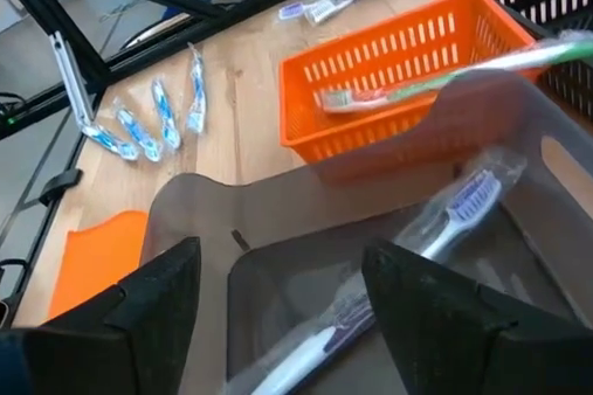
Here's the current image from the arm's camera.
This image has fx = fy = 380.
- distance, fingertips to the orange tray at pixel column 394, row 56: 10 in
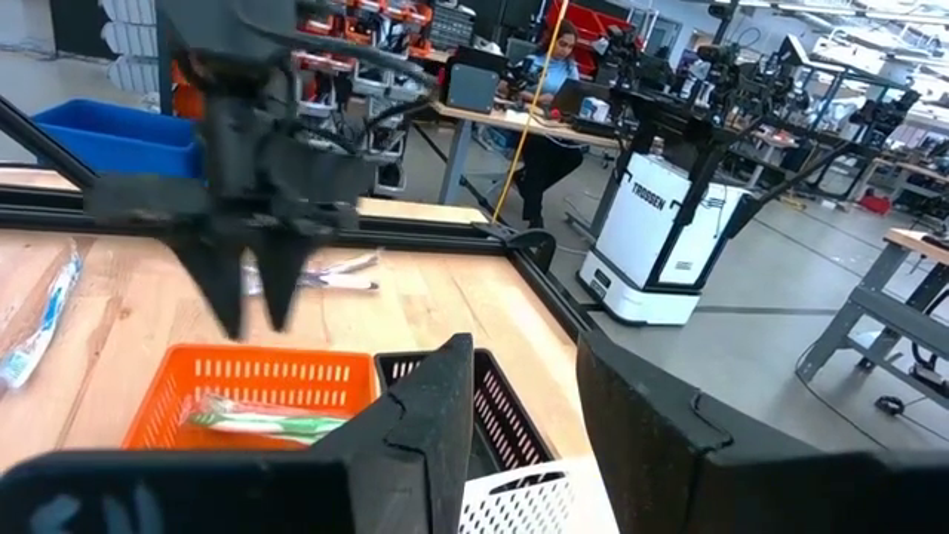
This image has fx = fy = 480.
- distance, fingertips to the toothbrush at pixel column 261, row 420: 12 in
